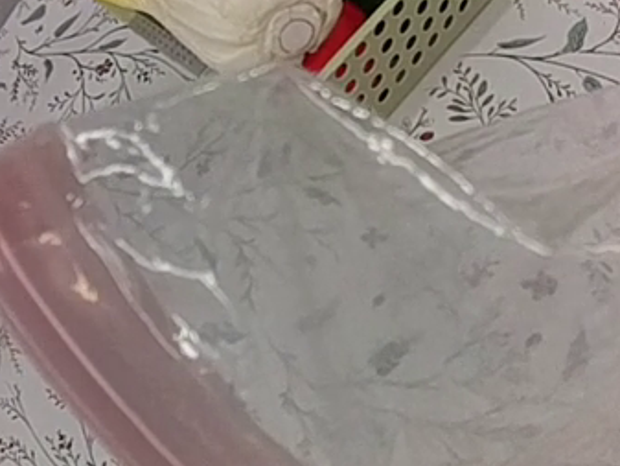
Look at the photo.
**how far is it pixel <420, 238> to pixel <401, 356>
1) 6cm
2) 12cm**
1

**So how far is pixel <319, 116> from pixel <420, 161>?
1) 6cm
2) 3cm**
1

**Distance between pixel <587, 39> and pixel <389, 426> please
1) 25cm
2) 15cm**
1

**Pixel <563, 155> is how far from the camera?
1) 50cm
2) 31cm
3) 12cm
4) 20cm**
2

**How far is pixel <319, 116> from me, looking through this camera?
1) 31cm
2) 22cm
3) 43cm
4) 15cm**
1

**In this picture, how far from the camera is pixel <420, 161>?
1) 46cm
2) 32cm**
2

**How far into the scene is pixel <401, 356>, counting from the camera?
1) 58cm
2) 30cm
3) 113cm**
2

**How far back from the lens is pixel <420, 238>?
1) 31cm
2) 15cm
3) 7cm**
1

